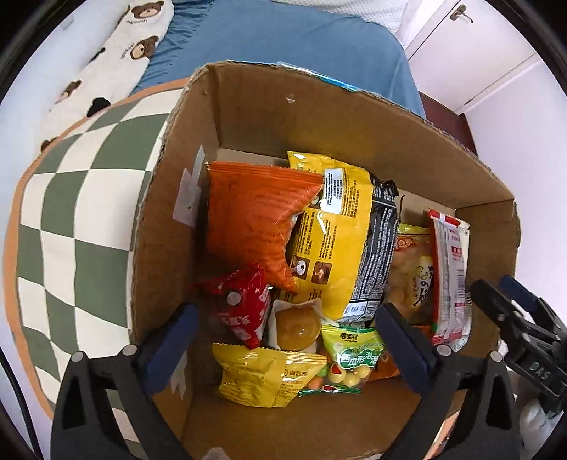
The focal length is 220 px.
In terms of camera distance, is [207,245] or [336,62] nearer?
[207,245]

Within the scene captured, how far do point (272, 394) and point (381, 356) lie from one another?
0.119m

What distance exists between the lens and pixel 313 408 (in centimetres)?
16.0

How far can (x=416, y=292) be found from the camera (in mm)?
171

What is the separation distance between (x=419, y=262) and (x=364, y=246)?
0.067m

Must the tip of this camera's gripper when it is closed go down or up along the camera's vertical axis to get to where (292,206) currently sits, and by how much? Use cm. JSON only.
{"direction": "up", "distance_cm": 5.6}

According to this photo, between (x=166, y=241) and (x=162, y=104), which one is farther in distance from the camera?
(x=162, y=104)

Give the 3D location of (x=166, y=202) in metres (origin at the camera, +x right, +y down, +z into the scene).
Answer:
(-0.057, -0.018, 0.091)

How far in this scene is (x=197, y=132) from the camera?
106 millimetres

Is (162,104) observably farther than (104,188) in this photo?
Yes

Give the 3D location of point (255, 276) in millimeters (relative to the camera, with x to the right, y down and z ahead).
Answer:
(-17, 20, 120)

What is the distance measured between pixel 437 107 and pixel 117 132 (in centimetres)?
216.4

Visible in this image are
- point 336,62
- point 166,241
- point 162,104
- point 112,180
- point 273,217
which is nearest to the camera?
point 166,241

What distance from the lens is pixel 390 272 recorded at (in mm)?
192

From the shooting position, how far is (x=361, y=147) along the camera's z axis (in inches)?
5.79

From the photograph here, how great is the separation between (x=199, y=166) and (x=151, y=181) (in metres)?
0.059

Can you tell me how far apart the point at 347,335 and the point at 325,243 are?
89 millimetres

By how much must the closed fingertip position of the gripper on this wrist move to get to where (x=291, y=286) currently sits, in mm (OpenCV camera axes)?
(4, -3, 19)

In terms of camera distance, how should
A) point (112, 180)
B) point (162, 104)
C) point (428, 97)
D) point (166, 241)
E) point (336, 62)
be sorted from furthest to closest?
point (428, 97) → point (336, 62) → point (162, 104) → point (112, 180) → point (166, 241)

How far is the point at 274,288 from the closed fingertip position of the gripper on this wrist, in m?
0.022

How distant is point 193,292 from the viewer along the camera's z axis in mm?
152

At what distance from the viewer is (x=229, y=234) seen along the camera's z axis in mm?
130

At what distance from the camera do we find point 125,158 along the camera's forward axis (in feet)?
0.513

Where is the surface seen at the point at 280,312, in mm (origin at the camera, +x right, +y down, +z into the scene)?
(-4, 51, 150)

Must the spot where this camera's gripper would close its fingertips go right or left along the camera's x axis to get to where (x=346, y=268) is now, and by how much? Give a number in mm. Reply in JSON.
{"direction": "right", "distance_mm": 46}

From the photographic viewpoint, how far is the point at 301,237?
6.08 inches

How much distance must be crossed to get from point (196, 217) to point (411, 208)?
0.718 feet
